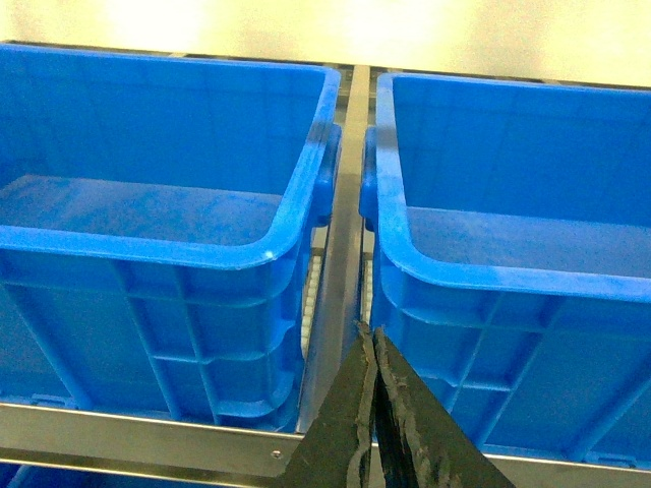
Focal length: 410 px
Say the depth of pixel <475, 172>. Measure in mm.

484

depth check: pixel <270, 448> beyond pixel <631, 356>?

Yes

Need depth of pixel <255, 252> from the camera. Measure in mm.

177

Give an estimate of the distance between pixel <475, 172> and pixel <566, 367>. Measure in mm.

324

How far apart are pixel <631, 356> and pixel <636, 385> in real space, point to point (mm)?

25

